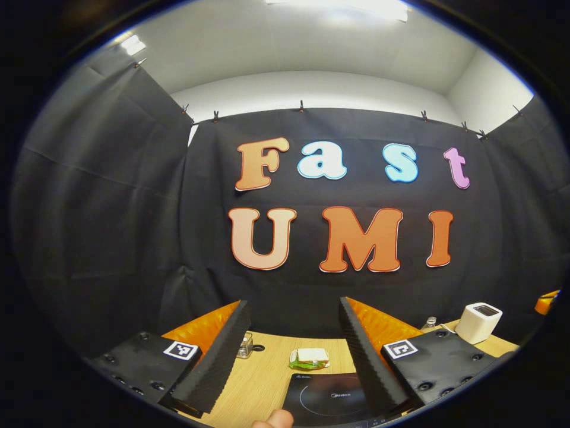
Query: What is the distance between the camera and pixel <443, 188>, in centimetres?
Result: 72.2 centimetres
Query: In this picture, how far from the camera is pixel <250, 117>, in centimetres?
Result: 106.7 centimetres
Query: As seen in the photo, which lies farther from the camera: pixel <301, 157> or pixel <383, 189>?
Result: pixel <301, 157>
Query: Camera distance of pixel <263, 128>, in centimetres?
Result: 102.2 centimetres
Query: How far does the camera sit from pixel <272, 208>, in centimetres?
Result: 89.2 centimetres
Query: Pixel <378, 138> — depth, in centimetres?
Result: 86.1 centimetres
